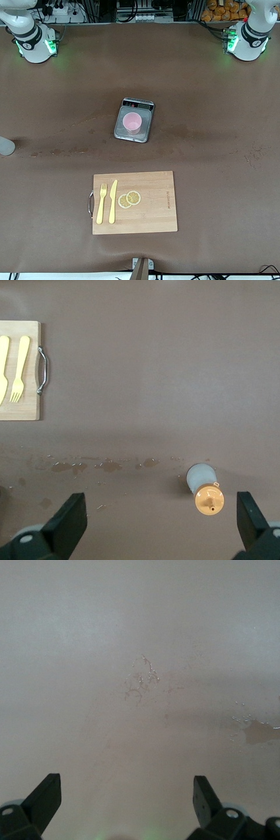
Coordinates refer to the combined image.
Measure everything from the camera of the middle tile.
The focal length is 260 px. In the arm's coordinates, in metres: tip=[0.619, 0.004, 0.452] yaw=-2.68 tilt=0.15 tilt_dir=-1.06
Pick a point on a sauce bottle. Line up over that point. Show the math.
Sauce bottle: pixel (204, 488)
Where the gripper would land: (174, 433)
Error right in the picture ≈ 0.056 m
Error up in the picture ≈ -0.086 m
Picture right, in the arm's axes = (cos(yaw), sin(yaw)) = (cos(-2.68), sin(-2.68)) = (-0.895, -0.445)
Picture up, in the arm's axes = (-sin(yaw), cos(yaw)) = (0.445, -0.895)
Move = error right · picture right + error up · picture up = 0.056 · (-0.895, -0.445) + (-0.086) · (0.445, -0.895) = (-0.088, 0.052) m
Goal = tip + move = (0.619, 0.004) + (-0.088, 0.052) = (0.531, 0.056) m
Length of the move = √((-0.088)² + 0.052²) = 0.102 m
Lined up already (within 0.02 m)? 0.102 ≥ 0.02, so no
